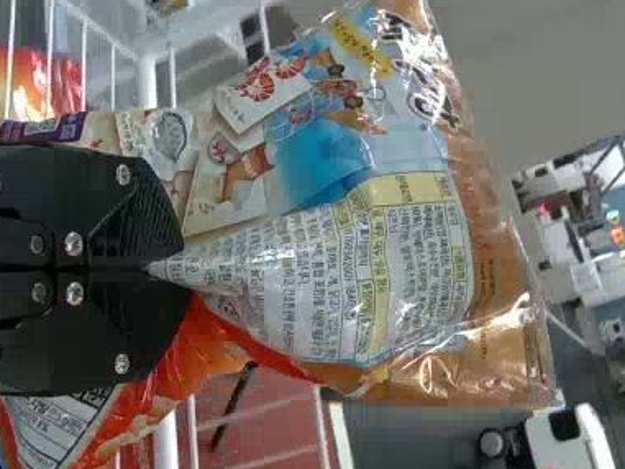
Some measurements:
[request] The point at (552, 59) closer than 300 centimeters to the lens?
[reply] Yep.
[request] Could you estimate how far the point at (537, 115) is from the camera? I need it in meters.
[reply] 1.767
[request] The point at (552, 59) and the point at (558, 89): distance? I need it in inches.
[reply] 4.6
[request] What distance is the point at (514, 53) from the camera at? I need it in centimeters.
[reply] 156.1
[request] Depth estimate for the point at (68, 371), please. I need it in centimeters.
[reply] 13.0
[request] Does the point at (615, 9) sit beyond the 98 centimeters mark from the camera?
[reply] Yep.
